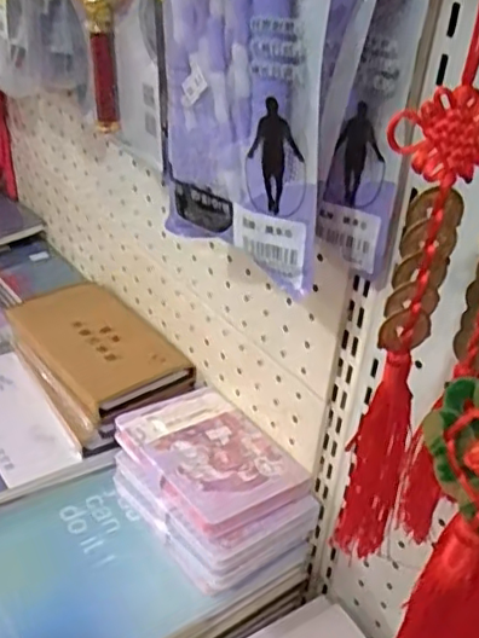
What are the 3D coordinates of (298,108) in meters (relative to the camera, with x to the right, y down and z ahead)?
(0.029, -0.104, 0.365)

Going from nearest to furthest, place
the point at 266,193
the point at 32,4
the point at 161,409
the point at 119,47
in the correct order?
1. the point at 266,193
2. the point at 119,47
3. the point at 32,4
4. the point at 161,409

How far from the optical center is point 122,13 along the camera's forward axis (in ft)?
1.57

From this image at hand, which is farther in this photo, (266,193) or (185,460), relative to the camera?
(185,460)

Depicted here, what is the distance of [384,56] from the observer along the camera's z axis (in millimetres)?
390

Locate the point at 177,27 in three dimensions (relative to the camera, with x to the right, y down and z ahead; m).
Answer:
(-0.033, -0.154, 0.396)

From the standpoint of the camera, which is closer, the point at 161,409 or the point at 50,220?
the point at 161,409

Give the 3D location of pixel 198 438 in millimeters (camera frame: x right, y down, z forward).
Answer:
(-33, 98, 603)

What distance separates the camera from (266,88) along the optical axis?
1.187 ft

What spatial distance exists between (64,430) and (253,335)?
0.21 meters

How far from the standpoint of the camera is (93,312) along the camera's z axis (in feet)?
2.37

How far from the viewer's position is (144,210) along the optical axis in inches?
26.83

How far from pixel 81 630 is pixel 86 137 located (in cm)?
45.8

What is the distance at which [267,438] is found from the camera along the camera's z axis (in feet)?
2.02

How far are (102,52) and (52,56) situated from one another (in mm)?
108

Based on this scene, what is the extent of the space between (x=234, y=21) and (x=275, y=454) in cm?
34.6

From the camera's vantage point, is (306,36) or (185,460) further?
(185,460)

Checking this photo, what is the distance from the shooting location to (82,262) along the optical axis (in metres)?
0.82

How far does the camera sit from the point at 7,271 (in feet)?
2.82

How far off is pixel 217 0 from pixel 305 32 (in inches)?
2.43

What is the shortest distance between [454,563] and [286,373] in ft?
1.13

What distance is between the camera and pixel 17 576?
1.898 ft

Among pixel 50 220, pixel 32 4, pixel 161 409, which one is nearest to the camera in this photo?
pixel 32 4
